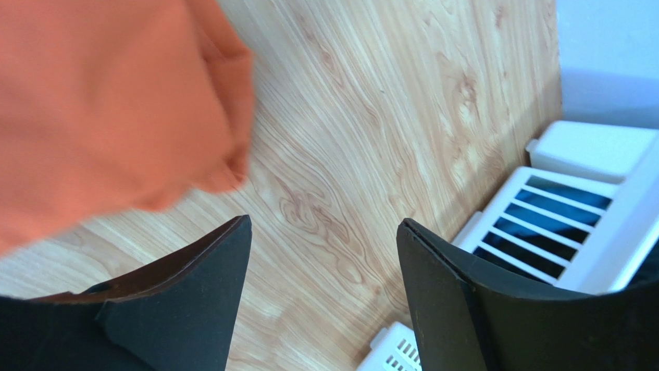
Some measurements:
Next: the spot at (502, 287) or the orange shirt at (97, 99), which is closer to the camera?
the spot at (502, 287)
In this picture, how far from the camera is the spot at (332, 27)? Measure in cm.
21.4 centimetres
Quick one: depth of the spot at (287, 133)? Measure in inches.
8.7 inches
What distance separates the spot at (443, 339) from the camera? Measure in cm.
9.3 centimetres
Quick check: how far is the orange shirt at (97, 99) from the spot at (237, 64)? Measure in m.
0.069 metres
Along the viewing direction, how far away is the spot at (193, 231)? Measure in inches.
8.1 inches
